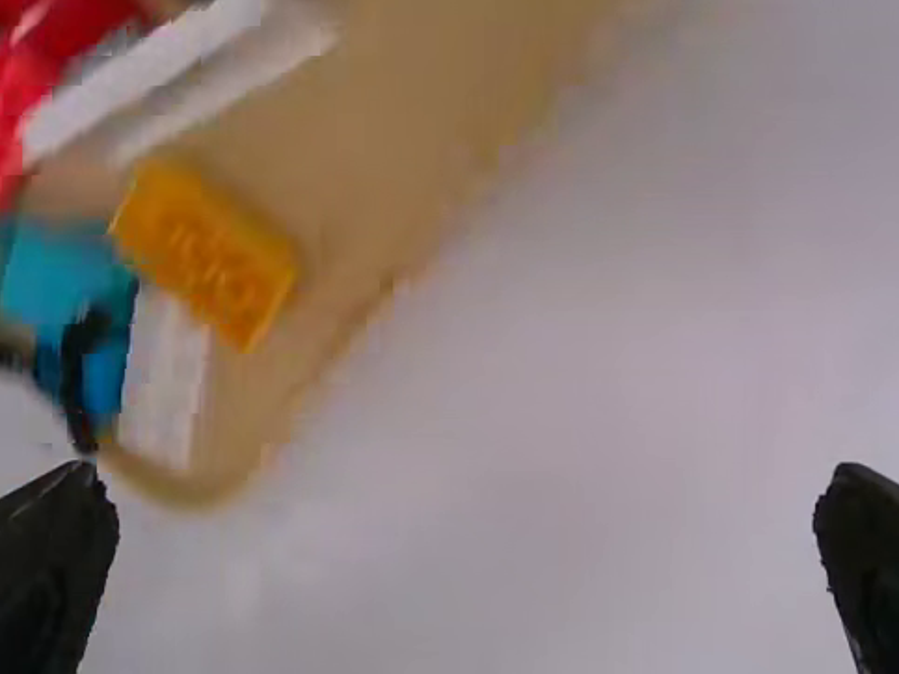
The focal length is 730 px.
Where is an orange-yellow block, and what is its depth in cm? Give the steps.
Location: (205, 250)
Opposite edges: (129, 186), (282, 310)
Span in the image = √((282 - 129)² + (310 - 186)²) = 197 px
Actual span ≈ 6.9 cm
Distance from the camera = focal length × actual span / span in the image = 730 × 6.9 / 197 = 25.6 cm
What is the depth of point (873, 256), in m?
0.208
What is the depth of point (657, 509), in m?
0.238
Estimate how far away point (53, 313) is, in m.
0.266
